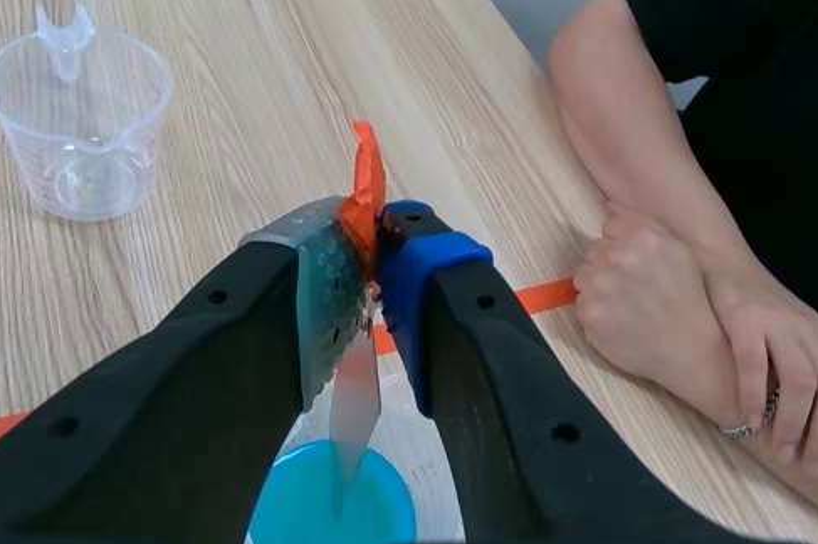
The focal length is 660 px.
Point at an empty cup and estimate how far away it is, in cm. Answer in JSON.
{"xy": [76, 123], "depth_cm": 42.3}
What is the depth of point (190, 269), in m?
0.399
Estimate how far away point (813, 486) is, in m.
0.386
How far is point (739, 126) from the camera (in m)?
0.522
